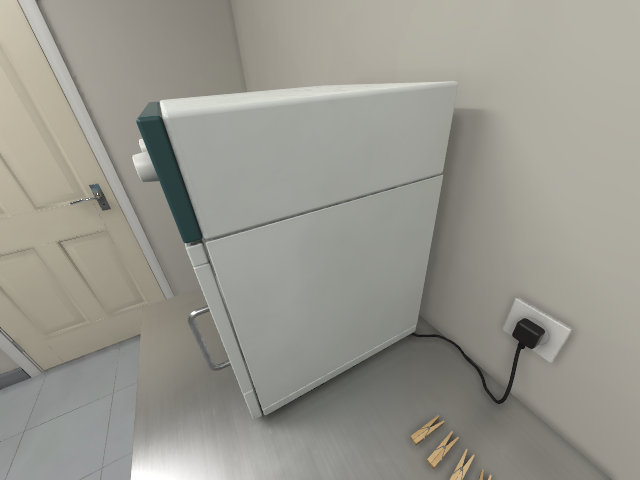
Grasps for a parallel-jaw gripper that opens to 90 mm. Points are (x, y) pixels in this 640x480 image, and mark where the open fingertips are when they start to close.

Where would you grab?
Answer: [[433, 439], [453, 460]]

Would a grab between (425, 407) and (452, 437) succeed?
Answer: No

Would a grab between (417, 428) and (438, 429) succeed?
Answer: No

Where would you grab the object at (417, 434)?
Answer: [[419, 419], [435, 440]]

